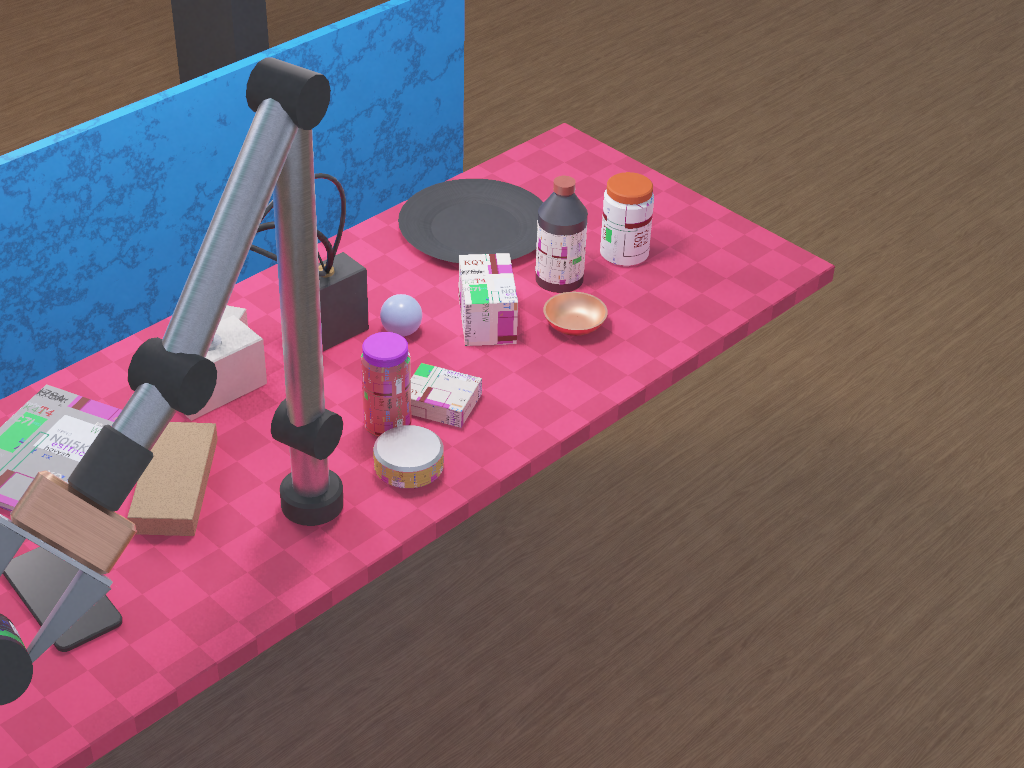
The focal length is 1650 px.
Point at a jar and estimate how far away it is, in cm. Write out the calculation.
Position in the image: (385, 382)
Endpoints: (386, 332), (386, 430)
Span in pixels = 430 - 332 = 98 px
Actual span ≈ 12.4 cm
Depth = focal length · actual span / span in pixels = 1650 · 12.4 / 98 = 208.8 cm
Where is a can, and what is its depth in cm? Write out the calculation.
Position in the image: (408, 457)
Endpoints: (374, 457), (443, 457)
Span in pixels = 443 - 374 = 69 px
Actual span ≈ 8.3 cm
Depth = focal length · actual span / span in pixels = 1650 · 8.3 / 69 = 198.5 cm
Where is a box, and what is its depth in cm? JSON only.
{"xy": [174, 480], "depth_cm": 195.6}
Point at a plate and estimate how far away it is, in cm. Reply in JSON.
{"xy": [471, 219], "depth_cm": 244.4}
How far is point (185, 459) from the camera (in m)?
1.985
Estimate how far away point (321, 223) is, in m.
2.753
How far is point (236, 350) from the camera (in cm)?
207.3
